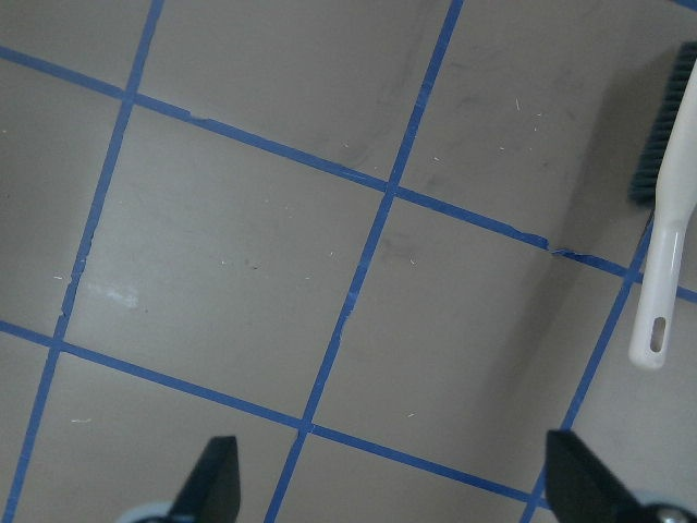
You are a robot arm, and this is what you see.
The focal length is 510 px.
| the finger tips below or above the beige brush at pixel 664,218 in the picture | Below. |
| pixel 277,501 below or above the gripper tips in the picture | Below. |
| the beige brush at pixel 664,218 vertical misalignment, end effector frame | 6.8cm up. |
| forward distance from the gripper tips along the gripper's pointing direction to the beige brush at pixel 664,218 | 25.3cm. |
